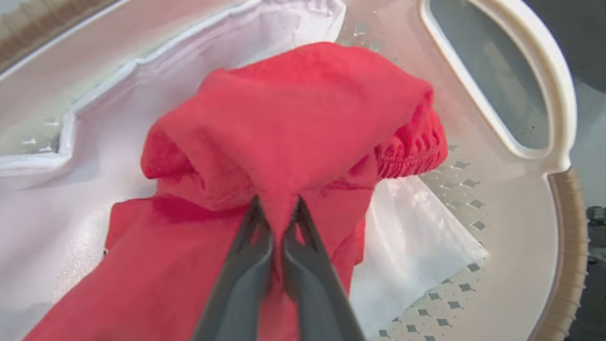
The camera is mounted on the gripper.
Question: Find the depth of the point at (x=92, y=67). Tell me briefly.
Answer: The z-distance from the camera to the point at (x=92, y=67) is 4.9 inches.

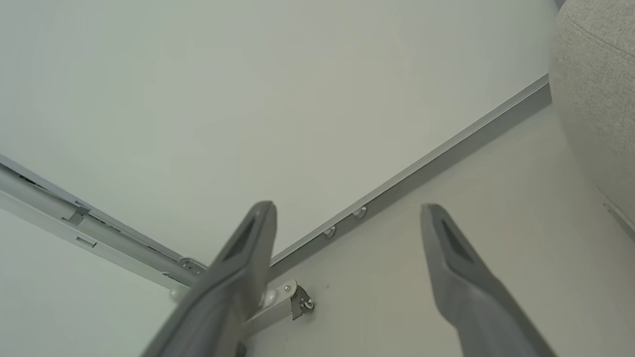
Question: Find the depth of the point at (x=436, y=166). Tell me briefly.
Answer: The z-distance from the camera to the point at (x=436, y=166) is 31.6 inches.

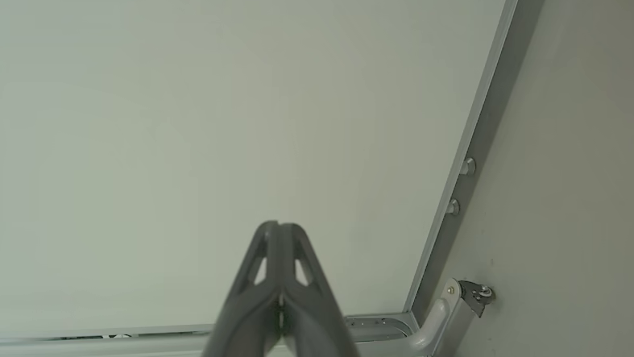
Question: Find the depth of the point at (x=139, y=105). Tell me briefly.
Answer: The z-distance from the camera to the point at (x=139, y=105) is 23.5 inches.

